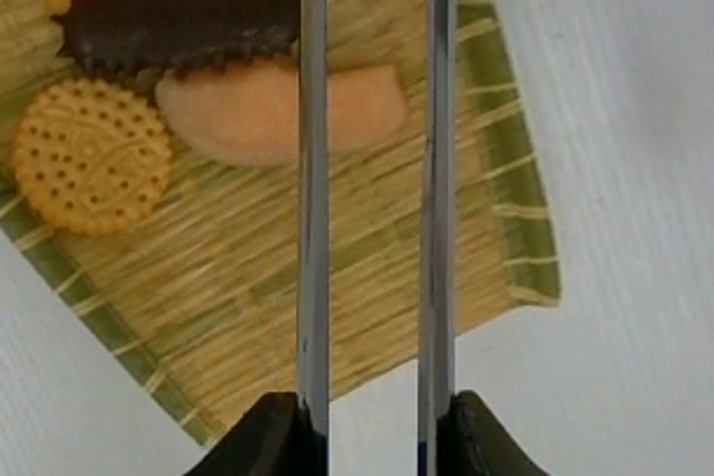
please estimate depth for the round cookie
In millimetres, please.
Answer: roughly 279 millimetres
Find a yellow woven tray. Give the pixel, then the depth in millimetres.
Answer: [236, 250], 302 millimetres
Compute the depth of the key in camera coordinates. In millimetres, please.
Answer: I'd need a view that shows the key, and this one doesn't.
